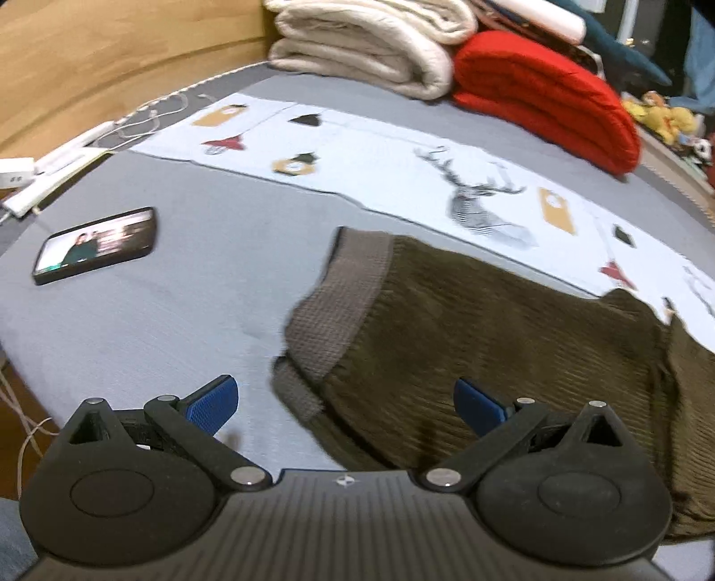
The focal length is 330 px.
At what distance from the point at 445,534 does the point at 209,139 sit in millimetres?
563

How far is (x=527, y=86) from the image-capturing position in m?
0.623

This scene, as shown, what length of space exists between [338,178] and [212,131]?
26.4 centimetres

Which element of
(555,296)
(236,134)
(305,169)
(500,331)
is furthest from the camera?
(236,134)

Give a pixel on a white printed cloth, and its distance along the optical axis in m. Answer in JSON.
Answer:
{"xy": [402, 178], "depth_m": 0.426}

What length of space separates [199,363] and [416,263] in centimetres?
17.6

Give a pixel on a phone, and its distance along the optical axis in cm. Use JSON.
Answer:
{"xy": [96, 246], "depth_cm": 27.9}

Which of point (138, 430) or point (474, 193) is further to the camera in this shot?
point (474, 193)

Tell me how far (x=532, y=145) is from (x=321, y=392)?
0.782 metres

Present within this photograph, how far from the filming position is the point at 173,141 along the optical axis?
1.475 feet

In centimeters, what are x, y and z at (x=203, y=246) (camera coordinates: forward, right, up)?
(30.5, -14.2, 5.2)

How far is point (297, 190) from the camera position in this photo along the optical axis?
1.247 feet

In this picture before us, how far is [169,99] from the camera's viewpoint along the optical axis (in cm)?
58.8

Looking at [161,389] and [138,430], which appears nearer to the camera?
[138,430]

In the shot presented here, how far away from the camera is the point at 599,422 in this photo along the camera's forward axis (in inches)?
2.88

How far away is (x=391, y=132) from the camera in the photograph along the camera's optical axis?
538mm

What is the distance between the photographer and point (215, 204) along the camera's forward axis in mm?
350

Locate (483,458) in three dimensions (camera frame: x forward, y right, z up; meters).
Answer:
(0.065, 0.031, -0.036)

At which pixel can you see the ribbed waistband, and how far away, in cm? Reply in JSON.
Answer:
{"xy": [344, 304], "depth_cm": 20.2}

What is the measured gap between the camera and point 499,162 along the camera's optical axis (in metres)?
0.527
